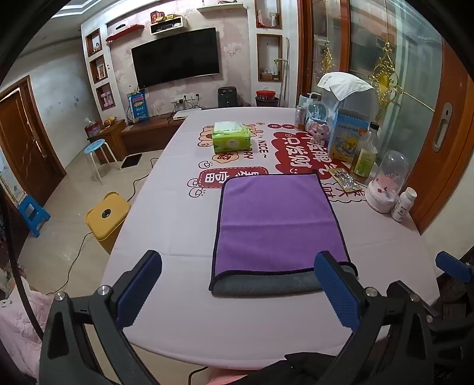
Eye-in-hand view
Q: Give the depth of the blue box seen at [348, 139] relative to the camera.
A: 52.8 centimetres
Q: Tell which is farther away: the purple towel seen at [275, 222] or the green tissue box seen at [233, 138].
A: the green tissue box
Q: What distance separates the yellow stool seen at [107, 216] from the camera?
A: 86.9 centimetres
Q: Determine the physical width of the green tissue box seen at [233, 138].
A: 13.6 centimetres
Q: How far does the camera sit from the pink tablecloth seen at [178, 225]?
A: 43.4 centimetres
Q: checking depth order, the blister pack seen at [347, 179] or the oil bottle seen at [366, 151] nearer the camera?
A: the oil bottle
